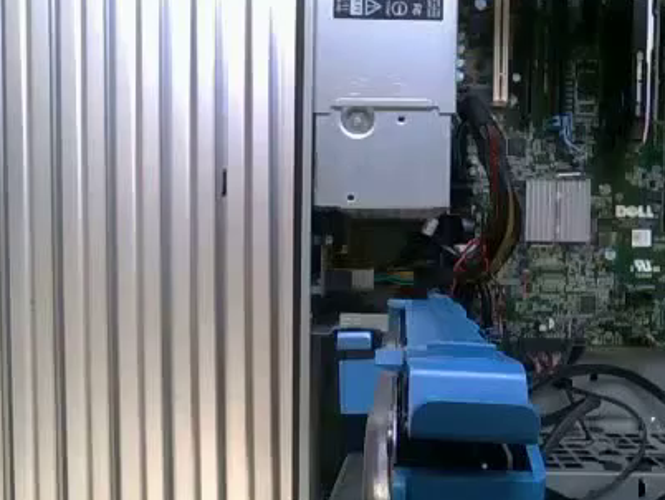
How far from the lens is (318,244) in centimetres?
32.9

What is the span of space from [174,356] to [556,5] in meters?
0.357

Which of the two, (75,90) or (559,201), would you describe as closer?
(559,201)

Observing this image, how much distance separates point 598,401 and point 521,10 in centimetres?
27.1

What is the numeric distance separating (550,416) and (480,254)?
14.4cm

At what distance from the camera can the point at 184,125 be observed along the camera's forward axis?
1.562 ft

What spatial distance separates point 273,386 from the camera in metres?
0.470

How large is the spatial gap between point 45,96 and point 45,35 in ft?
0.143

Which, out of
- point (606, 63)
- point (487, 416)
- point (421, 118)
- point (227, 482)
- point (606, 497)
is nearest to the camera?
point (487, 416)

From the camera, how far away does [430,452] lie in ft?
0.332

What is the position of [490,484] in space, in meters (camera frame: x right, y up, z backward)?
(0.024, -0.035, -0.096)

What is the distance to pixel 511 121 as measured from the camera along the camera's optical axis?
43.9 centimetres

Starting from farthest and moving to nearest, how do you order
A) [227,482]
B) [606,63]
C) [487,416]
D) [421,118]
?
[227,482], [606,63], [421,118], [487,416]

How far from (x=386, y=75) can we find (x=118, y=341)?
285 millimetres

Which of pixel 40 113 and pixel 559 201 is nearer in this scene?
pixel 559 201

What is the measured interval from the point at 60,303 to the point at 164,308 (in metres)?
0.075

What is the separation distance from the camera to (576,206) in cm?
43.2

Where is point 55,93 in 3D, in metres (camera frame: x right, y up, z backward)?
(-0.197, 0.111, -0.484)

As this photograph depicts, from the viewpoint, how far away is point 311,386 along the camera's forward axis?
0.317 metres

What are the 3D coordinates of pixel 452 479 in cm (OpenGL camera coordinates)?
(1.8, -3.5, -9.7)

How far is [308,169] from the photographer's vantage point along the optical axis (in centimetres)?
30.1

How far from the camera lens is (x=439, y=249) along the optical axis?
38.6 centimetres

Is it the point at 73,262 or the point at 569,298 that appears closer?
the point at 569,298
